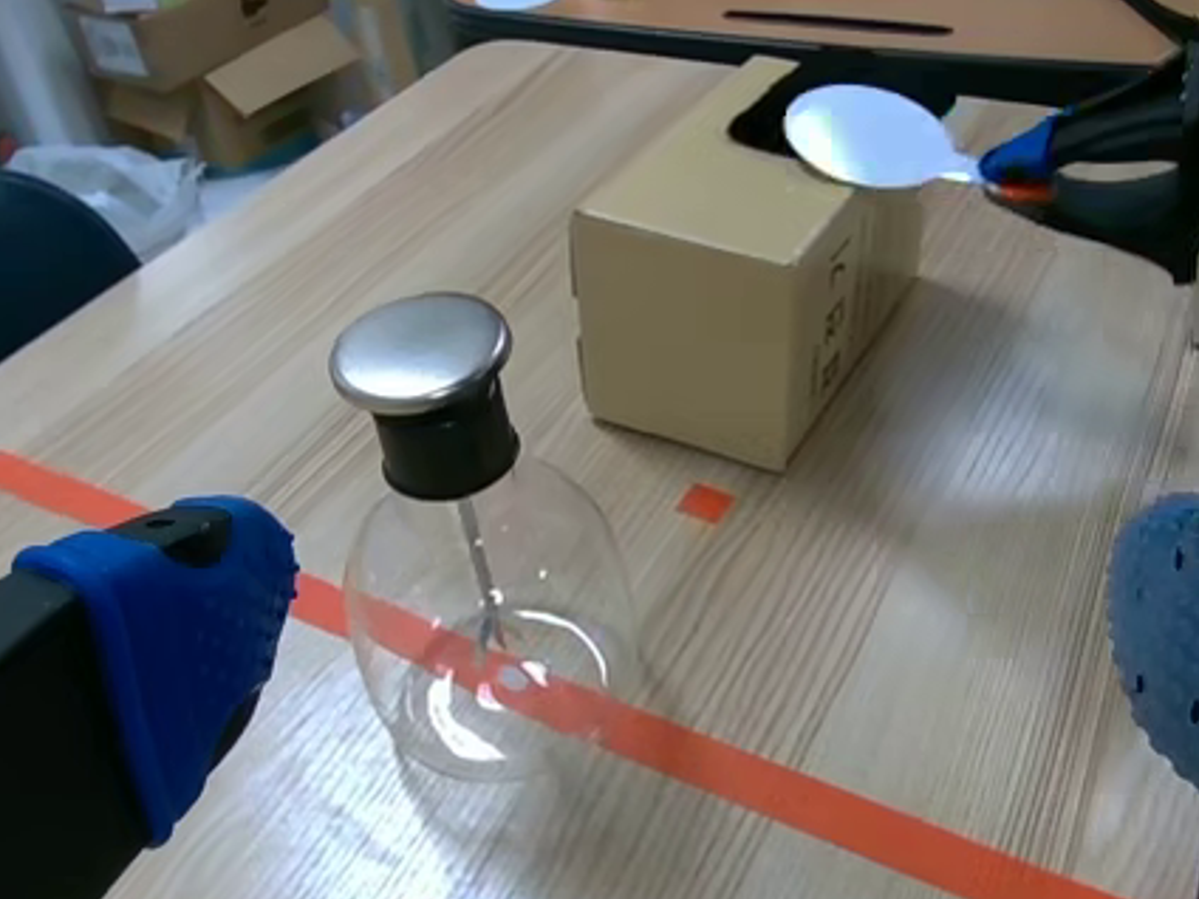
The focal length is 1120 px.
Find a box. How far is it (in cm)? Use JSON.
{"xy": [739, 278], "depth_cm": 42.2}
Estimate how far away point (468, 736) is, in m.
0.354
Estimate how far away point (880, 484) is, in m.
0.469
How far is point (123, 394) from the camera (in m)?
0.561
